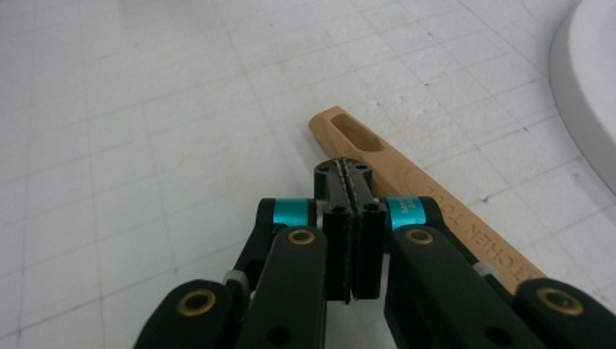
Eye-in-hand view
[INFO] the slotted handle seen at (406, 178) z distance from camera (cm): 9.5
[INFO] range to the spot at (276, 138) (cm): 12.8
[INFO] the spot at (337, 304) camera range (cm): 8.7
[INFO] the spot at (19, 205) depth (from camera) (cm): 11.7
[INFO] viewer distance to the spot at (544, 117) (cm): 12.9
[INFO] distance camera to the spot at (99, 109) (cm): 14.0
